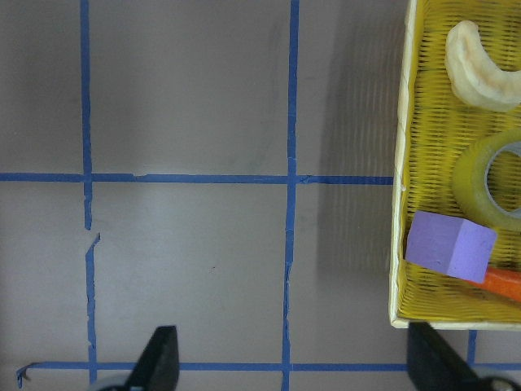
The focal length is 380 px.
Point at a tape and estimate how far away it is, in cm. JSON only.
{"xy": [475, 199], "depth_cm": 40.2}
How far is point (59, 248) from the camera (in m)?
0.463
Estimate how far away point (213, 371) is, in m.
0.482
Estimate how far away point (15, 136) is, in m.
0.447
